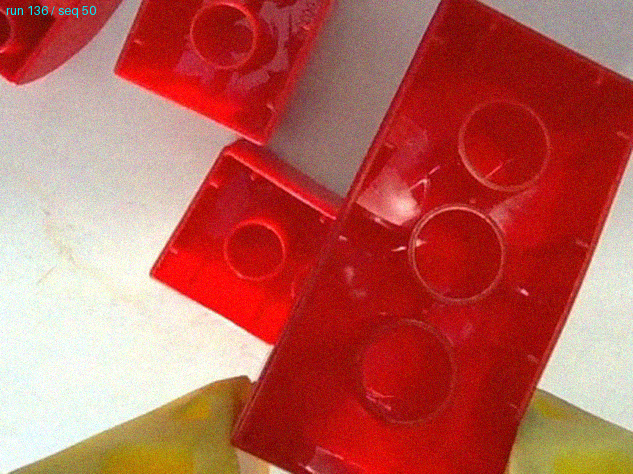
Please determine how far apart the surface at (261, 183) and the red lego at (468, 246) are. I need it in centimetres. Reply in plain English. I'd say 5.5 centimetres.
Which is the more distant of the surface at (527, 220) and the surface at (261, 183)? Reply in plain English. I think the surface at (261, 183).
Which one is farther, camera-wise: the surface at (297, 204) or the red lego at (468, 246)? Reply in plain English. The surface at (297, 204) is further.
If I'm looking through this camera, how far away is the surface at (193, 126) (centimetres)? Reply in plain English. That's 14.2 centimetres.
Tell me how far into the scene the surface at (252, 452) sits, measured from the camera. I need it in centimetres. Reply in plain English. That's 7.3 centimetres.
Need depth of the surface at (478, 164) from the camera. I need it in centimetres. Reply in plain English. Roughly 8.0 centimetres from the viewpoint.
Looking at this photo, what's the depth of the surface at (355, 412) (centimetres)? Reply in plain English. Close to 8.0 centimetres.
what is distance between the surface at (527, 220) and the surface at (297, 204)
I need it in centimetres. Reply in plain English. Estimated: 5.4 centimetres.
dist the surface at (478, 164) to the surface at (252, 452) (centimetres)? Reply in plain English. Straight line: 4.5 centimetres.
